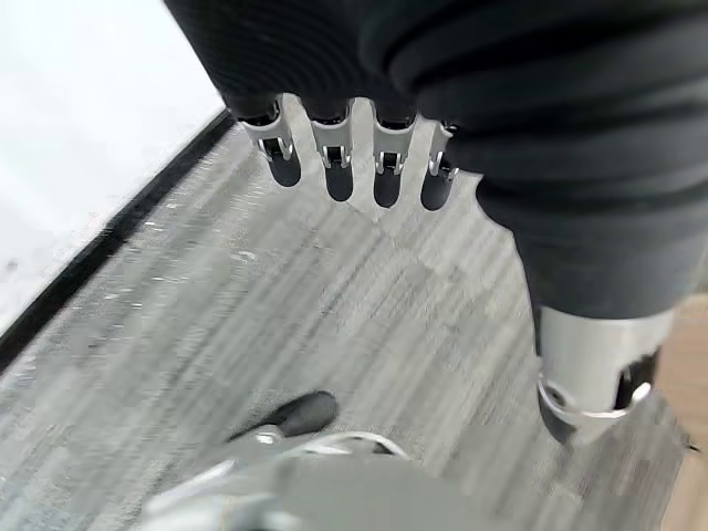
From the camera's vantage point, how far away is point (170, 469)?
0.49 meters

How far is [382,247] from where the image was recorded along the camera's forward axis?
2.038 feet

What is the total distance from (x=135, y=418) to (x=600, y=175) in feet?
1.97

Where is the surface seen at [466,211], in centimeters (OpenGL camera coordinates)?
(20.6, 14.2, -67.5)

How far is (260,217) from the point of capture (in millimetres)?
575

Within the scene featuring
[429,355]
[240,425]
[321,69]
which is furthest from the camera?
[429,355]

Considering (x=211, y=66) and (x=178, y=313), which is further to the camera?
(x=178, y=313)

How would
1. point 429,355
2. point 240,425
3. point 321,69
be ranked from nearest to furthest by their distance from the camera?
1. point 321,69
2. point 240,425
3. point 429,355

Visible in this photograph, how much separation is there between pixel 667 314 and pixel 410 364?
55.6 cm

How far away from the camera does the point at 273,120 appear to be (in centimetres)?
11.9

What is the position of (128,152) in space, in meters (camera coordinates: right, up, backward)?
(-0.306, 0.174, -0.455)

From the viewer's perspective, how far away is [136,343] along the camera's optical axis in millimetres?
503

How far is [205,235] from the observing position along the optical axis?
0.55m

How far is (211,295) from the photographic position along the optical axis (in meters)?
0.54

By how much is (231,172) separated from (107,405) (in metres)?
0.39

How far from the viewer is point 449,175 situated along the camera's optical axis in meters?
0.15

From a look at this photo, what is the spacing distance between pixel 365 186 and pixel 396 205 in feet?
0.22

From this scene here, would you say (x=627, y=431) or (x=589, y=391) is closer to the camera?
(x=589, y=391)

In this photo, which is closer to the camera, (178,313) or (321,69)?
(321,69)

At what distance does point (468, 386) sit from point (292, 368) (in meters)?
0.32

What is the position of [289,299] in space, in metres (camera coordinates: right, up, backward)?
(-0.119, -0.024, -0.567)

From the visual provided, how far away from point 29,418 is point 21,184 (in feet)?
1.04

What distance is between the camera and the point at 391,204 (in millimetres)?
191
